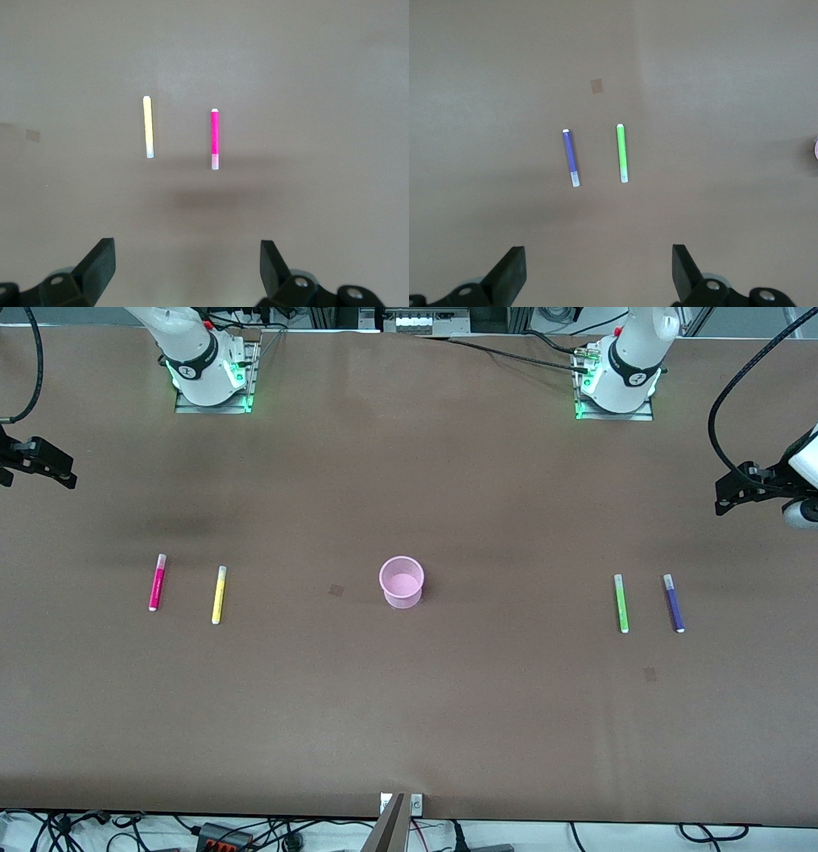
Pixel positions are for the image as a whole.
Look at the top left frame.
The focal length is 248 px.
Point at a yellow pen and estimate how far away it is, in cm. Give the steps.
Location: (147, 127)
Opposite edges: (146, 95), (150, 157)
Size in pixels = sqrt((150 - 146)^2 + (157 - 95)^2) = 62 px
Actual size ≈ 13.4 cm
Distance = focal length * actual size / size in pixels = 248 * 13.4 / 62 = 53.6 cm
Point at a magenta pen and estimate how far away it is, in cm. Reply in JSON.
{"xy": [214, 138], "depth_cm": 54.4}
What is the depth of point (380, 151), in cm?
55.6
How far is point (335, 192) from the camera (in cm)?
57.3
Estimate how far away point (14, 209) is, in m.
0.570
